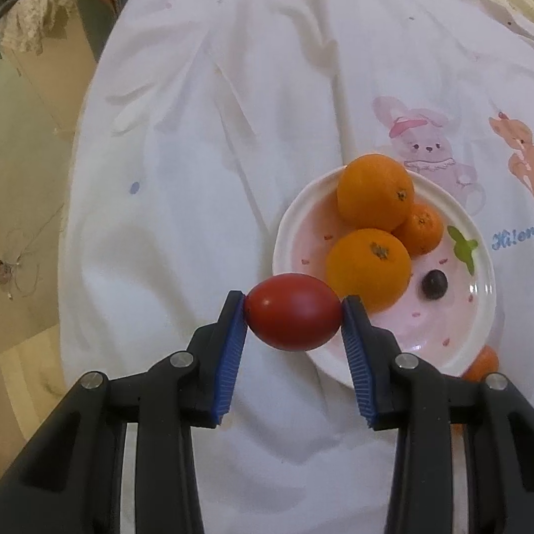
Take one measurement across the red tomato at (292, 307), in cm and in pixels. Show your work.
Physical span: about 2.9 cm
Opposite edges: (291, 273), (295, 351)
Span in pixels = sqrt((295 - 291)^2 + (351 - 273)^2) = 78 px
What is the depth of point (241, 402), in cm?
17.7
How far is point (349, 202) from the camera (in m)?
0.23
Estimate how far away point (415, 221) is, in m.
0.24
